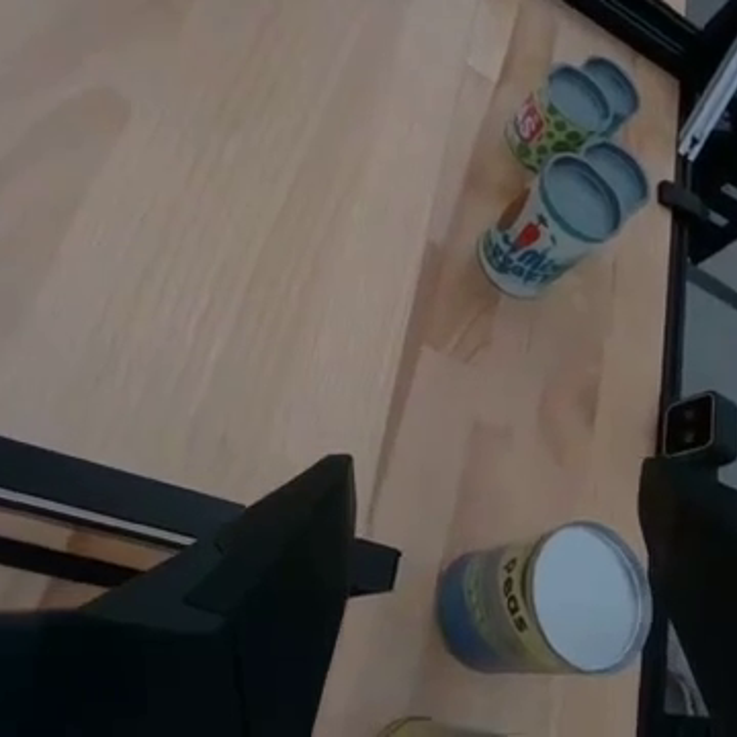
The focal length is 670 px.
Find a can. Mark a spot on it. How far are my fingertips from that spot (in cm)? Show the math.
Where the fingertips would meet: pixel (508, 490), depth ~ 11.0 cm
Can: pixel (545, 600), depth ~ 29.9 cm
Forward = object depth - fingertip depth = 29.9 - 11.0 = 18.9 cm
Right of the fingertips ~ 3.5 cm
Down from the fingertips ~ 8.3 cm
Straight-line distance = sqrt(forward**2 + right**2 + down**2) = sqrt(18.9**2 + 3.5**2 + 8.3**2) = 20.9 cm
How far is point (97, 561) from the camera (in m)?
0.307
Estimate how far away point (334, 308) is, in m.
0.242
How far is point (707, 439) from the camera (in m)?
0.448
